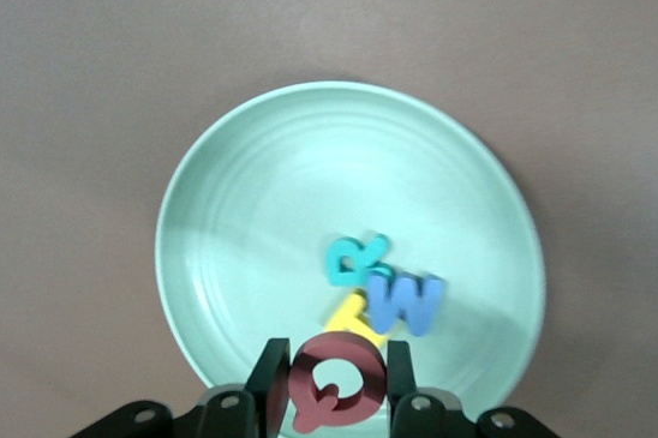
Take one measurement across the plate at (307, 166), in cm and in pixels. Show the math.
Actual size ~ 19.2 cm
Edge pixels: (159, 218), (543, 266)
Size in the image = sqrt((543 - 159)**2 + (266 - 218)**2) = 387 px
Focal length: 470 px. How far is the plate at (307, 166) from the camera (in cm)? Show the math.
Depth = focal length * actual size / size in the image = 470 * 19.2 / 387 = 23.3 cm
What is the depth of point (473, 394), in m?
0.234
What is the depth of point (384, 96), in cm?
20.8
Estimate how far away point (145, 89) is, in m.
0.258
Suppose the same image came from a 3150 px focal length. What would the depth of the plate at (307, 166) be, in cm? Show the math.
Depth = focal length * actual size / size in the image = 3150 * 19.2 / 387 = 156.3 cm
